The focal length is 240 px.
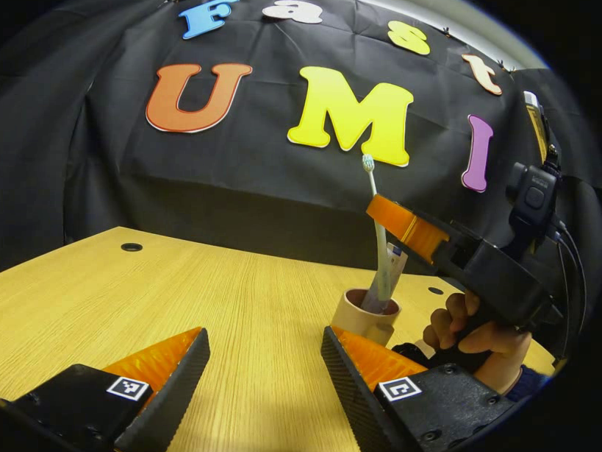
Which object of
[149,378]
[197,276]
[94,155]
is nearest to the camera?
[149,378]

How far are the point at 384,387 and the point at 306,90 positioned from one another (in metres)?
0.696

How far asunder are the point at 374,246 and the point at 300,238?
222 millimetres

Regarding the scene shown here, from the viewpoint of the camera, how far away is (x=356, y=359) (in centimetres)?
10.3

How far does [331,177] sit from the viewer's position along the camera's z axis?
597 mm

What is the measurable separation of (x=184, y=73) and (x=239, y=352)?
765 mm

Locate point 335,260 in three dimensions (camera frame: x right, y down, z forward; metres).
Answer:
(0.100, 0.112, 0.661)

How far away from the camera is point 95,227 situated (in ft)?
1.632

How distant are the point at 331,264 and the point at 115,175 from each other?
0.685m

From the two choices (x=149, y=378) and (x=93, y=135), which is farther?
(x=93, y=135)

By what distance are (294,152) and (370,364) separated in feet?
1.853

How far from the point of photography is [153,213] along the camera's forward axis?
54.4cm

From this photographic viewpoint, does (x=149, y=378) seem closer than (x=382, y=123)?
Yes

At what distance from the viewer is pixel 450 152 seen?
60.3 cm

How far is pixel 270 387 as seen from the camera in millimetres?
175

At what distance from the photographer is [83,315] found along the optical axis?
0.169 metres

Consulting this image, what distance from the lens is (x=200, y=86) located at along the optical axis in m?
0.505

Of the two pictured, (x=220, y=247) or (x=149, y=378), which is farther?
(x=220, y=247)

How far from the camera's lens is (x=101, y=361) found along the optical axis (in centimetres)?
12.3

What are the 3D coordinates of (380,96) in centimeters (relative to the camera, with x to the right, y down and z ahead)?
(24.7, -43.3, 56.9)

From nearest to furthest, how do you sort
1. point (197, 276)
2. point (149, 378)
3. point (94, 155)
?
point (149, 378), point (197, 276), point (94, 155)

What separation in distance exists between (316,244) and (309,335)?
1.202 feet

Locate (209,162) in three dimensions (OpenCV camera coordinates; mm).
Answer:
(-226, -187, 545)
